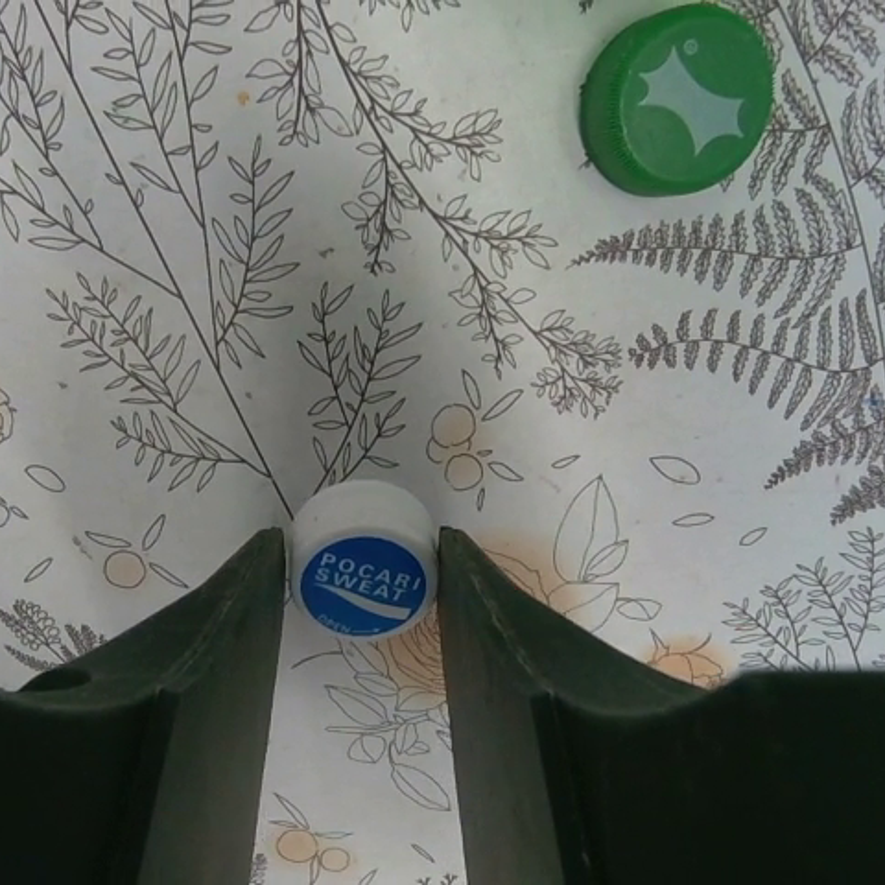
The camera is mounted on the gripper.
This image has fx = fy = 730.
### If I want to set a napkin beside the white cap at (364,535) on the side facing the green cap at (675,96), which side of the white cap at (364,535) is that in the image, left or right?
right

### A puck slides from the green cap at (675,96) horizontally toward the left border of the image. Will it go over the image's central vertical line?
yes

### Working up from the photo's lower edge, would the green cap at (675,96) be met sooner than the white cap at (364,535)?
no

